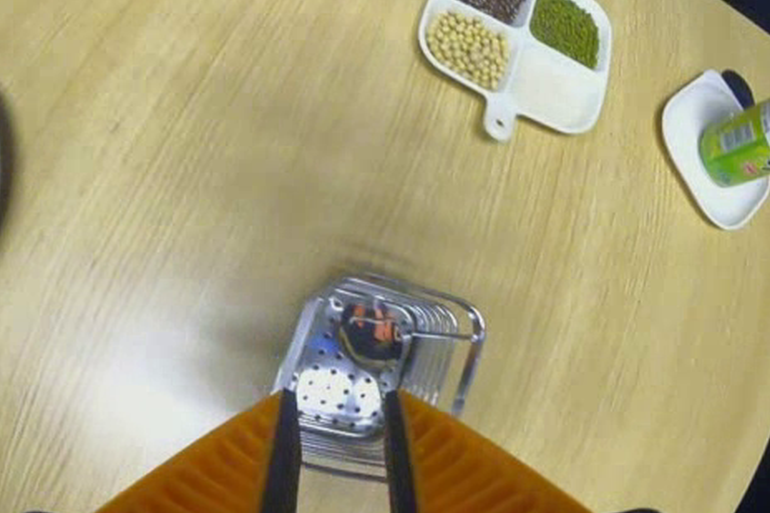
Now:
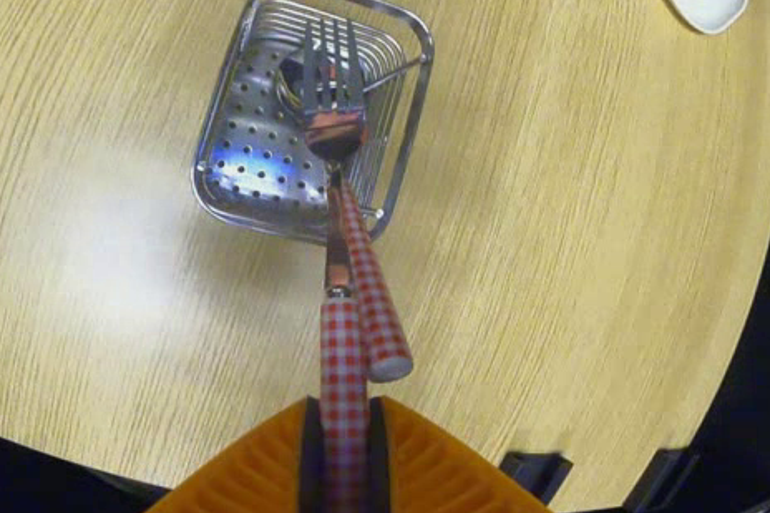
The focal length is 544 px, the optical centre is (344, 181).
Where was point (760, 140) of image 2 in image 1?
out of view
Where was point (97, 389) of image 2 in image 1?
out of view
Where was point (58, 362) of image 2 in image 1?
out of view
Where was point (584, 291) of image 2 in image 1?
[603, 477]
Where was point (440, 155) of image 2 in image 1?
[480, 377]
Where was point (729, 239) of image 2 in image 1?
[742, 412]
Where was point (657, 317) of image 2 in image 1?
[670, 489]
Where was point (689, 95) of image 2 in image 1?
[710, 290]
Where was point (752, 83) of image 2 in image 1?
out of view
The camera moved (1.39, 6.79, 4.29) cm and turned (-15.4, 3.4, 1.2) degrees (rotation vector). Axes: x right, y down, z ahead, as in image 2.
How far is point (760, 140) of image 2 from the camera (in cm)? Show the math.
Match in image 1: out of view, so can't triangulate
Depth ≈ 36.6 cm
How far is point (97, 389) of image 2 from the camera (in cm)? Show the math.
Match in image 1: out of view, so can't triangulate
Depth ≈ 26.0 cm
